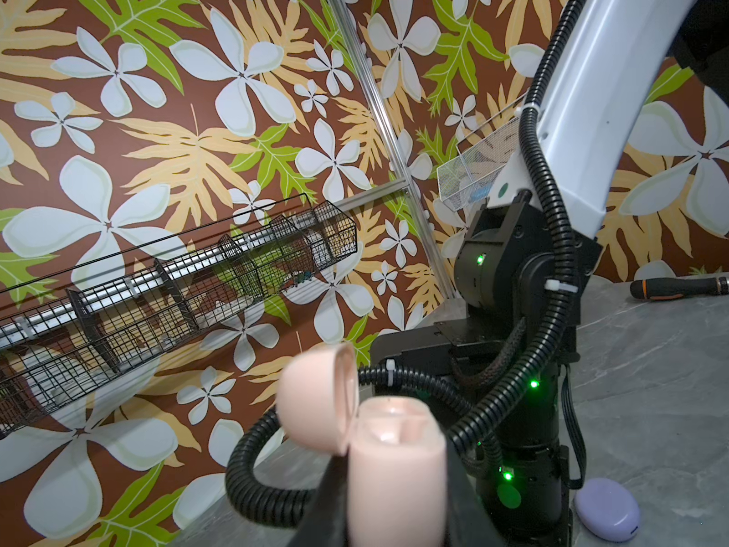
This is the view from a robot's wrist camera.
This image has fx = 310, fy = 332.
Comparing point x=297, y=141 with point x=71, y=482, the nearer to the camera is point x=71, y=482.
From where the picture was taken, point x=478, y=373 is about 16.0 centimetres away.
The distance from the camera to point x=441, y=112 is 81.4 centimetres.
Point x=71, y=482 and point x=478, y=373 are 67.4 centimetres apart.
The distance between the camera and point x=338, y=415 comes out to 7.0 centimetres.
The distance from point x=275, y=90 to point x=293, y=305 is 50.2 centimetres.
